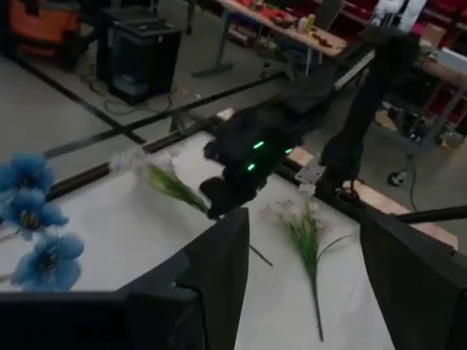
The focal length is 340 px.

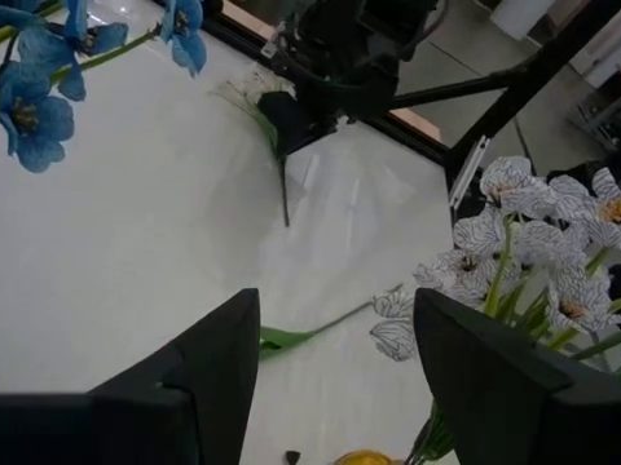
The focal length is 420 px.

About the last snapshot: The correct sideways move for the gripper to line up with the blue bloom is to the left.
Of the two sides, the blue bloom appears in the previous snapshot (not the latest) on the left.
